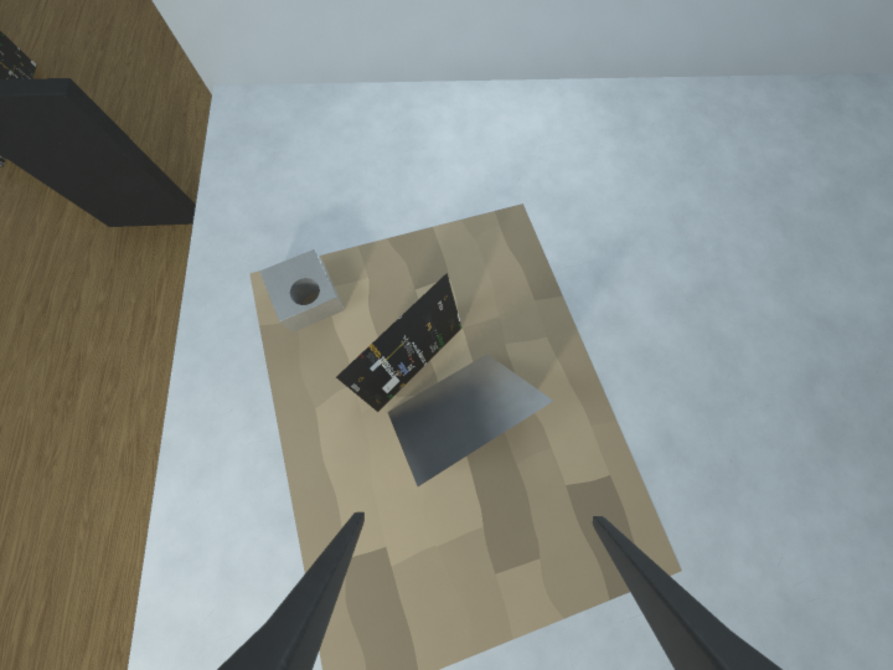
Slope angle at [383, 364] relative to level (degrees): 74
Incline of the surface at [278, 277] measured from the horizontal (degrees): 0
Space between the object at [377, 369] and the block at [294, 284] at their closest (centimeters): 9.3
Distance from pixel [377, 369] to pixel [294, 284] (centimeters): 15.7
